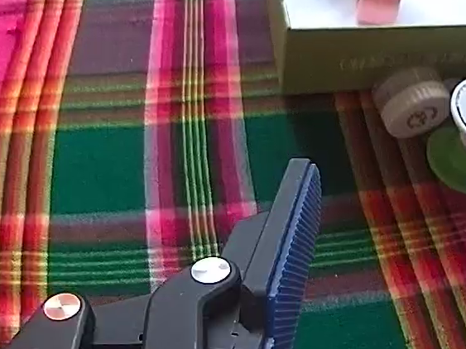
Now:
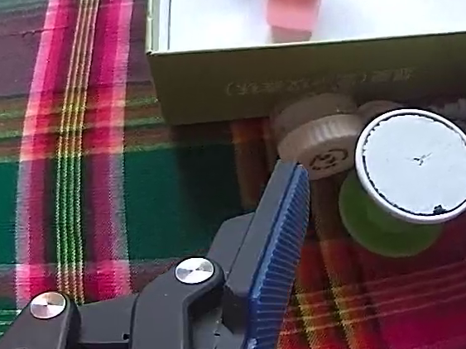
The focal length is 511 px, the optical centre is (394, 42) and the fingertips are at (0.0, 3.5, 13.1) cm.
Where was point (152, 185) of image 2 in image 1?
[272, 143]
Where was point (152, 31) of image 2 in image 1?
[285, 14]
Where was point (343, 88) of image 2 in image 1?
[430, 64]
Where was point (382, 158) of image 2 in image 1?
out of view
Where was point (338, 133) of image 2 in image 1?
[433, 94]
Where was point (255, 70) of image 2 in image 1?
[364, 47]
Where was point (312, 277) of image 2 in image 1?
[409, 211]
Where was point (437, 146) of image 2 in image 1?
out of view
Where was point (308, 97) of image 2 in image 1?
[404, 69]
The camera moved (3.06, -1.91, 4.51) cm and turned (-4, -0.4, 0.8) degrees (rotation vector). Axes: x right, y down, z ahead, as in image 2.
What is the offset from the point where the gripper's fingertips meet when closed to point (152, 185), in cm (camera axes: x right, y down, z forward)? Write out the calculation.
In image 1: (272, 143)
Lens distortion: too large to triangulate
Estimated depth ≈ 13.9 cm
Right of the camera ≈ -7.4 cm
Down from the camera ≈ 4.4 cm
From the fingertips = (right, down, depth) - fingertips = (-7.4, 4.4, 13.9) - (0.0, 3.5, 13.1) = (-7.4, 0.9, 0.8) cm
Between the fingers? no
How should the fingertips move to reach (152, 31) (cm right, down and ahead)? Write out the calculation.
In image 1: (285, 14)
Lens distortion: too large to triangulate
Estimated depth ≈ 13.4 cm
Right of the camera ≈ -6.9 cm
Down from the camera ≈ -0.3 cm
From the fingertips = (right, down, depth) - fingertips = (-6.9, -0.3, 13.4) - (0.0, 3.5, 13.1) = (-6.9, -3.8, 0.3) cm
Between the fingers? no
